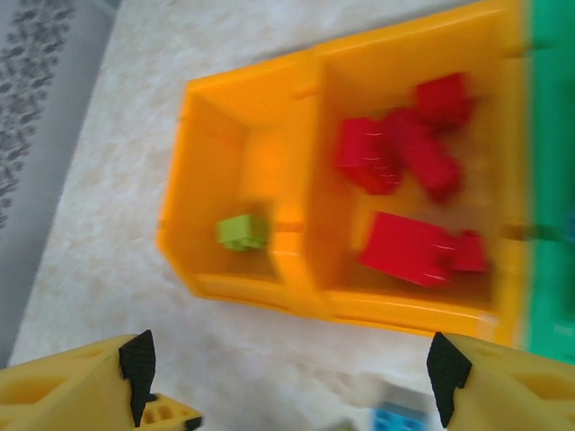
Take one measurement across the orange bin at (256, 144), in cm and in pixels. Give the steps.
Real size ≈ 18.0 cm
Edge pixels: (342, 322), (345, 38)
Size in pixels = √((345 - 342)² + (322 - 38)²) = 284 px
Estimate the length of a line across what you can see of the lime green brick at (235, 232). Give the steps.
Real size ≈ 4.2 cm
Edge pixels: (217, 232), (267, 232)
Size in pixels = 267 - 217 = 50 px
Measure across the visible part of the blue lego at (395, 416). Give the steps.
Real size ≈ 3.2 cm
Edge pixels: (374, 416), (425, 416)
Size in pixels = 425 - 374 = 51 px
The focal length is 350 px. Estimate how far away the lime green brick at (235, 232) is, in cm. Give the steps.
Distance = focal length × real size / size in pixels = 350 × 4.2 / 50 = 29.4 cm
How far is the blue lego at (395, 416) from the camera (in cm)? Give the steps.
Distance = focal length × real size / size in pixels = 350 × 3.2 / 51 = 22.0 cm
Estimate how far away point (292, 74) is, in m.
0.251
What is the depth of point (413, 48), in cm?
21.0
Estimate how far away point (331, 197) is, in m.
0.236
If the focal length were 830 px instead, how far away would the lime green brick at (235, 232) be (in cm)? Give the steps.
Distance = focal length × real size / size in pixels = 830 × 4.2 / 50 = 69.7 cm
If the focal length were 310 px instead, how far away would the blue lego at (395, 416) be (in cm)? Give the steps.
Distance = focal length × real size / size in pixels = 310 × 3.2 / 51 = 19.5 cm
